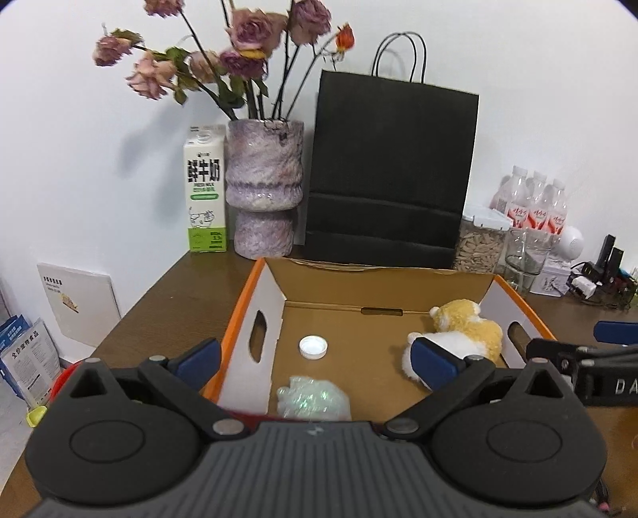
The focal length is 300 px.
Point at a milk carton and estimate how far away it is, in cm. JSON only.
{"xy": [205, 195], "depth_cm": 49.4}
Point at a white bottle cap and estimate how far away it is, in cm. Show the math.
Position in the image: (313, 346)
Edge pixels: (298, 347), (327, 347)
Size in the image = 327 - 298 = 29 px
Actual size: about 3.2 cm
Distance = focal length * actual size / size in the image = 300 * 3.2 / 29 = 33.1 cm
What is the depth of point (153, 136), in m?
0.54
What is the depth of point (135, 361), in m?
0.28
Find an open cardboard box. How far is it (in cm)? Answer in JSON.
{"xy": [271, 314], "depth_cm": 33.6}
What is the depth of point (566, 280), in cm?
45.6
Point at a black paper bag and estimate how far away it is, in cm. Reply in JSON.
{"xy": [388, 171], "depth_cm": 44.0}
